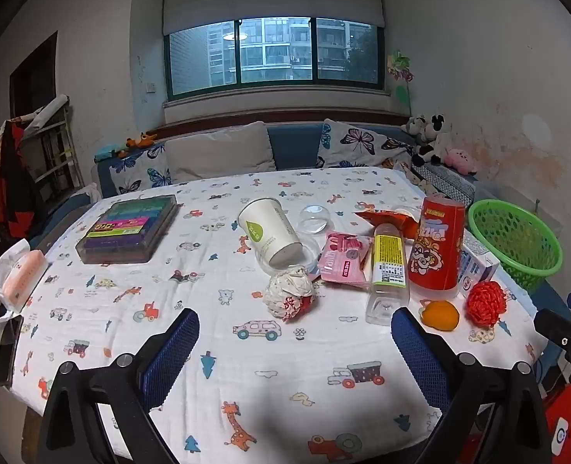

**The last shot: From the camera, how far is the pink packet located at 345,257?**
30.3cm

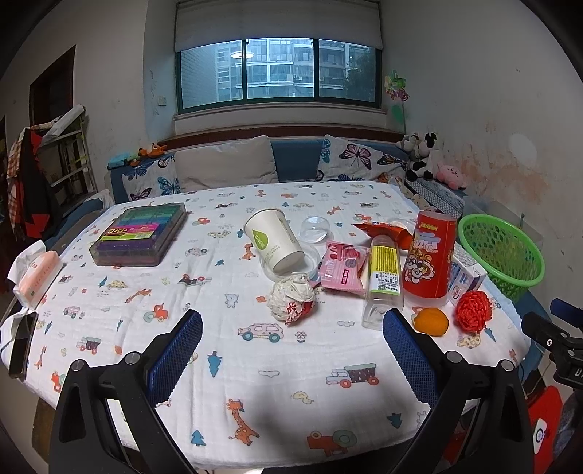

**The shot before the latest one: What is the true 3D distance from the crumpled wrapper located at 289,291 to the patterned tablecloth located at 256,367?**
8.7cm

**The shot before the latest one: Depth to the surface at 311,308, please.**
27.6cm

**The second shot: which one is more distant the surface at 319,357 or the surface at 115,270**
The surface at 115,270

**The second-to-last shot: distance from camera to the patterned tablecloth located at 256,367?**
21.3cm

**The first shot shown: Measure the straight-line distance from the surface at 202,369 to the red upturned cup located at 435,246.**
29.2cm

